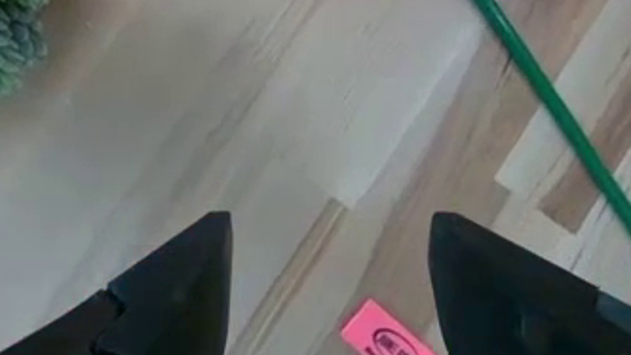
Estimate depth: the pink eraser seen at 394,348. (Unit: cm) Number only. 27.4
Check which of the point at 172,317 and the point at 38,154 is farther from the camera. point at 38,154
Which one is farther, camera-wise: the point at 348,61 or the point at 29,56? point at 348,61
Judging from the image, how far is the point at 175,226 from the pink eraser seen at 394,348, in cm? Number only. 10.9
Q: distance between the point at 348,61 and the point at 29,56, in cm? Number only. 13.6
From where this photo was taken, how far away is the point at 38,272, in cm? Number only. 27.0
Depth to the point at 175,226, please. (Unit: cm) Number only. 27.4
